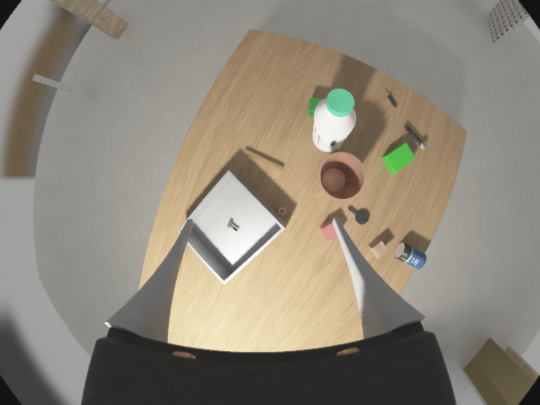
Operator: Follow the gripper's pointing line: does it get within 4.9 cm of the bottle? Answer yes or no.
Robot: no
Operator: Teleop check — nudging the hand 17 cm forward, would it still be short of the block at (378, 247)? Answer yes or no.
Robot: no
Operator: How far is the cube at (329, 231) from where the fingertips are?
Robot: roughly 24.5 cm
Operator: What's the horizontal offset of the driver bit from the tool tip in this view?
Robot: right by 0.1 cm
Operator: How much left-right adjustment before the fingers are lined up with the tray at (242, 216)?
Robot: left by 4.0 cm
Operator: How far must the jaws travel forward to reach the level of the key?
Robot: roughly 17.3 cm
